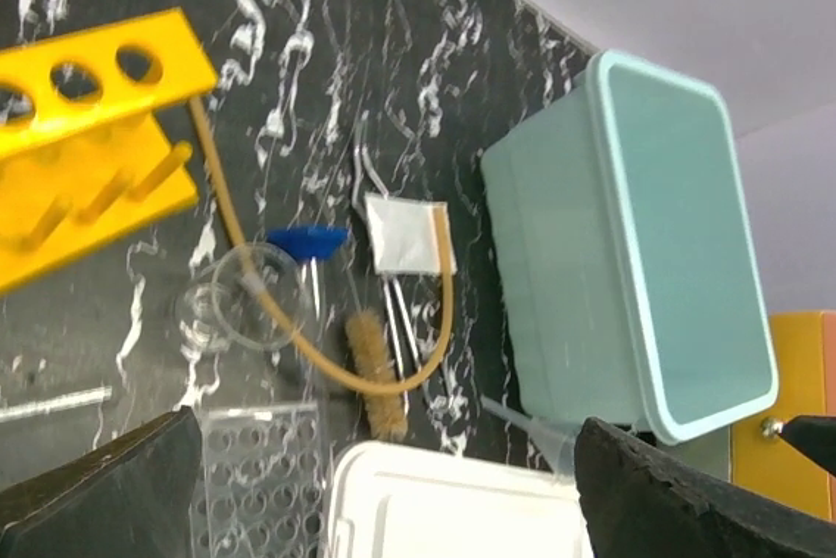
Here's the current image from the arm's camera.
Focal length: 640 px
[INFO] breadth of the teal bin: 23.1 centimeters
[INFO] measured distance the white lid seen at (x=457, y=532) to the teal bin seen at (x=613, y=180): 27.9 centimeters
